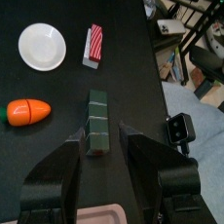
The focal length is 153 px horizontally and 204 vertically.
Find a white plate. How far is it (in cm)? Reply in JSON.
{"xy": [44, 46], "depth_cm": 36.4}
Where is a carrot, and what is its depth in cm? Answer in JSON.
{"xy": [27, 112], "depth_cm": 27.3}
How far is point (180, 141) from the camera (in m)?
0.339
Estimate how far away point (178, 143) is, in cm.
34.6
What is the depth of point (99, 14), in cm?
45.6
